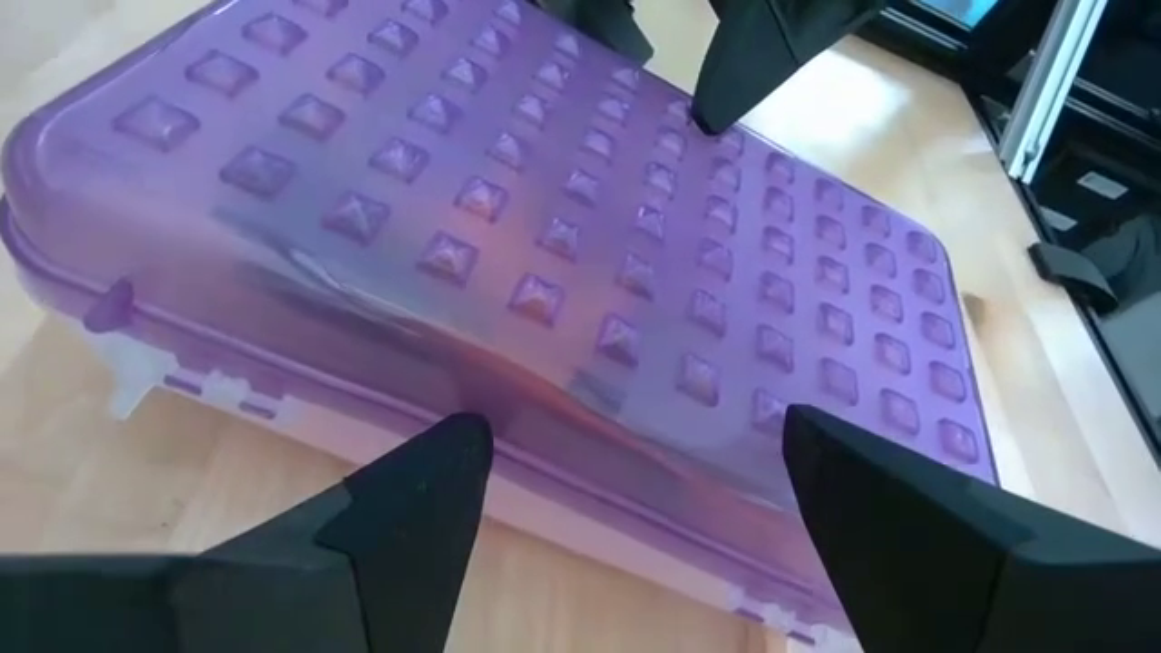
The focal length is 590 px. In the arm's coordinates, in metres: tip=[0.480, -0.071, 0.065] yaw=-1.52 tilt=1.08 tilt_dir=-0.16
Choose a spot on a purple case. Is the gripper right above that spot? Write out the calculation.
Purple case: pixel (381, 200)
Spot straight below the gripper: (639, 434)
Gap right in the image: about -0.054 m
Gap up in the image: about 0.033 m
Image right, in the arm's axes = (cos(yaw), sin(yaw)) = (cos(-1.52), sin(-1.52)) = (0.051, -0.999)
Image up, in the arm's axes = (-sin(yaw), cos(yaw)) = (0.999, 0.051)
Move = gap right * image right + gap up * image up = -0.054 * (0.051, -0.999) + 0.033 * (0.999, 0.051) = (0.030, 0.056) m
New position = tip + move = (0.480, -0.071) + (0.030, 0.056) = (0.510, -0.015) m
Distance to move = sqrt(0.030^2 + 0.056^2) = 0.064 m
Lined up (within 0.02 m)? 0.064 >= 0.02, so no
